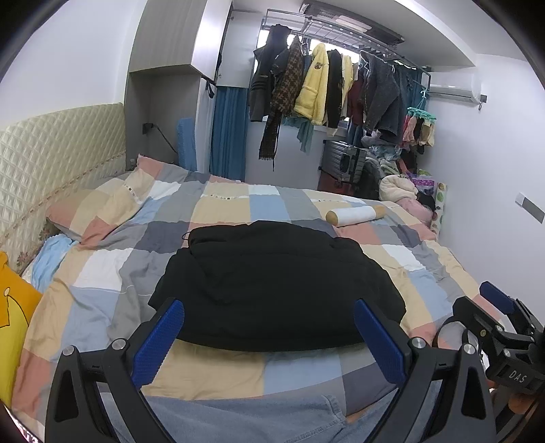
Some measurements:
Question: From where the camera sits, does the spot at (285, 198) lie nearer than the white roll? True or false?
Answer: False.

Question: Determine whether the spot at (191, 65) or the spot at (406, 198) is closer to the camera.
Answer: spot at (191, 65)

Question: Please tell me the depth of the pillow at (96, 206) as seen from the camera. (Unit: centimeters) Roughly is fine. Just the number.
Answer: 62

Question: what is distance of the bed at (112, 283) to the camera
(Unit: centimeters) Roughly is fine. Just the number.
Answer: 43

